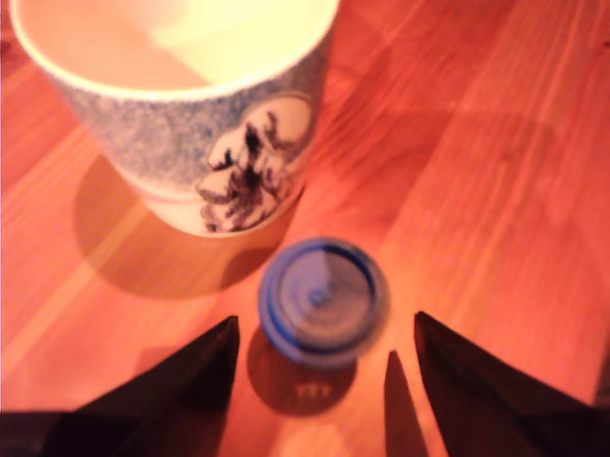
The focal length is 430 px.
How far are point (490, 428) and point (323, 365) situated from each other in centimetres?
4.3

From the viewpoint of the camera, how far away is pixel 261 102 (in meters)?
0.103

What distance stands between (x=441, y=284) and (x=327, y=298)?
2.53 inches

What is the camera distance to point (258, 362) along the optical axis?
0.146 metres

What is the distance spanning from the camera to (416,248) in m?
0.168

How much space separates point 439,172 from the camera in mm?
185

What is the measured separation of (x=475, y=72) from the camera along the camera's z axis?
0.697 feet

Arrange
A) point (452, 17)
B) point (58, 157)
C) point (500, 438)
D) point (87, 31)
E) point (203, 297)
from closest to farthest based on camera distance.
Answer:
point (500, 438)
point (87, 31)
point (203, 297)
point (58, 157)
point (452, 17)

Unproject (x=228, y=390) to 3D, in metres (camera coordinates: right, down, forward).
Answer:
(-0.021, 0.042, 0.115)

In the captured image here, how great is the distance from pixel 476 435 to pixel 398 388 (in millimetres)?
58

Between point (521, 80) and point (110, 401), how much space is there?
21.9cm

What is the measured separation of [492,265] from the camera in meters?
0.166

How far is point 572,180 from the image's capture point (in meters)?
0.185

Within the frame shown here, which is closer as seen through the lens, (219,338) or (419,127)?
(219,338)

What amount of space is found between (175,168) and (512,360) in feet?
0.419

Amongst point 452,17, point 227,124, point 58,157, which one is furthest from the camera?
point 452,17

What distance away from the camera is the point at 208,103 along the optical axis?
0.096 m

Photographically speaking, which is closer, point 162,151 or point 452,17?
point 162,151

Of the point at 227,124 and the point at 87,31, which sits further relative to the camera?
the point at 87,31

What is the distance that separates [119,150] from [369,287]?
0.253ft

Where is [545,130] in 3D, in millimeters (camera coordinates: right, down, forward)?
(108, -46, 197)

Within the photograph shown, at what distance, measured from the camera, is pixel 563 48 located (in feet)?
0.731

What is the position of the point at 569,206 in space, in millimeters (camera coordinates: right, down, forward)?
(108, -11, 179)
